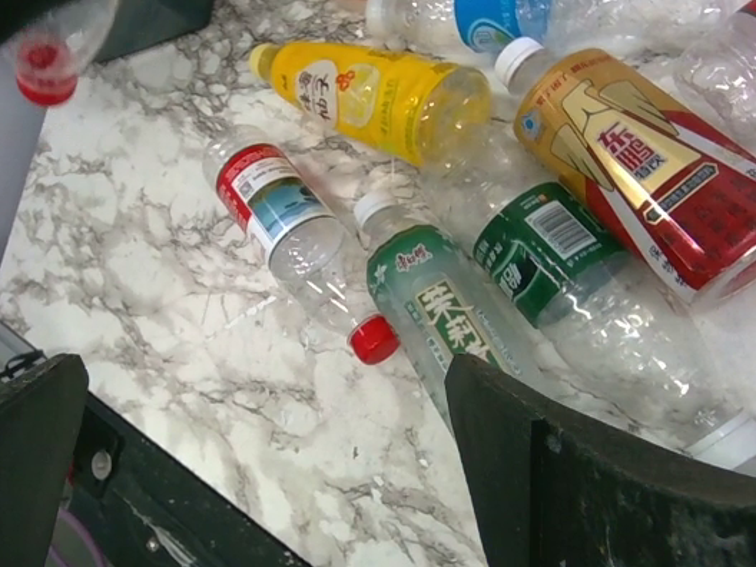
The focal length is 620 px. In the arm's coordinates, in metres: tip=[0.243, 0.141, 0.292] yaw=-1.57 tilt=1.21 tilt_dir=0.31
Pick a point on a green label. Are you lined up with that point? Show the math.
Green label: at (541, 241)
Spot straight below the gripper: (575, 400)
Gap right in the image ≈ 0.008 m (as if seen from straight overhead; perspective puts the point's pixel left of the landing spot)
Gap up in the image ≈ 0.081 m
Image right, in the arm's axes = (cos(yaw), sin(yaw)) = (cos(-1.57), sin(-1.57)) = (0.001, -1.000)
Image up, in the arm's axes = (-sin(yaw), cos(yaw)) = (1.000, 0.001)
Move = gap right * image right + gap up * image up = 0.008 * (0.001, -1.000) + 0.081 * (1.000, 0.001) = (0.081, -0.008) m
New position = tip + move = (0.243, 0.141) + (0.081, -0.008) = (0.324, 0.133) m
Length of the move = sqrt(0.081^2 + (-0.008)^2) = 0.081 m
Lined up (within 0.02 m)? 0.081 >= 0.02, so no
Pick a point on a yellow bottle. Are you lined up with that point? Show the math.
Yellow bottle: at (401, 100)
Spot straight below the gripper: (575, 400)
Gap right in the image ≈ -0.063 m
Gap up in the image ≈ 0.182 m
Image right, in the arm's axes = (cos(yaw), sin(yaw)) = (cos(-1.57), sin(-1.57)) = (0.001, -1.000)
Image up, in the arm's axes = (-sin(yaw), cos(yaw)) = (1.000, 0.001)
Move = gap right * image right + gap up * image up = -0.063 * (0.001, -1.000) + 0.182 * (1.000, 0.001) = (0.182, 0.063) m
New position = tip + move = (0.243, 0.141) + (0.182, 0.063) = (0.425, 0.204) m
Length of the move = sqrt(0.182^2 + 0.063^2) = 0.193 m
Lined up (within 0.02 m)? 0.193 >= 0.02, so no
